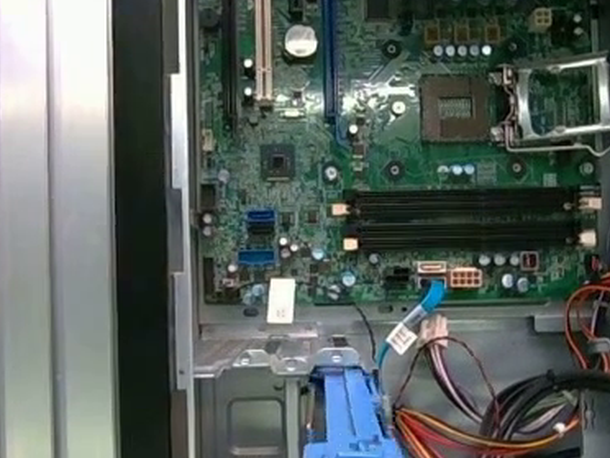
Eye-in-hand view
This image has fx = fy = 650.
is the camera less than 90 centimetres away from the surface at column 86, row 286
yes
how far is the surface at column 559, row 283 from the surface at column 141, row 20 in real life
The distance is about 28.6 centimetres.
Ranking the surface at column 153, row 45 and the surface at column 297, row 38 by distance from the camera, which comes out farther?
That's the surface at column 297, row 38.
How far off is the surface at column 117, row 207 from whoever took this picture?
I'd say 24.4 centimetres.
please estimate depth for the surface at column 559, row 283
It's 39.6 centimetres away.
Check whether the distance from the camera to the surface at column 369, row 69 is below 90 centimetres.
yes
